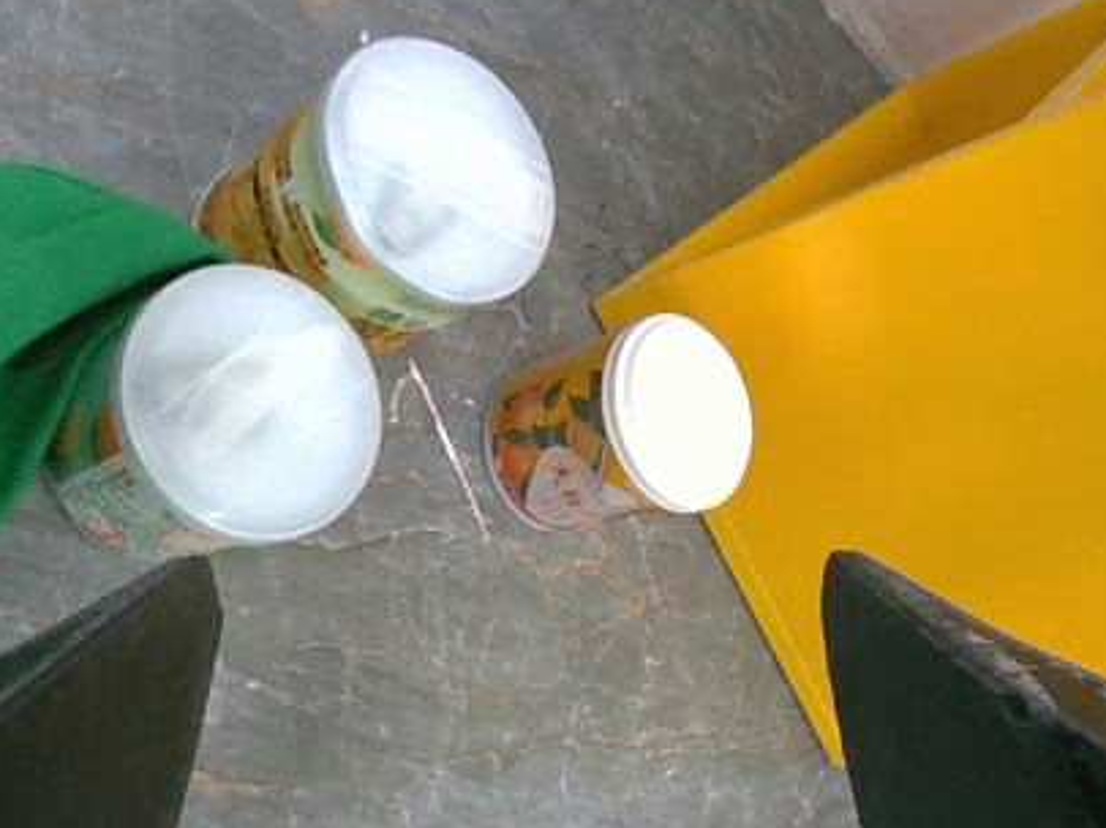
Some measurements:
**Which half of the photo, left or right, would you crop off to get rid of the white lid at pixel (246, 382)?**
left

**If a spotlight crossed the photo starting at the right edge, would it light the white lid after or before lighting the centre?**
after

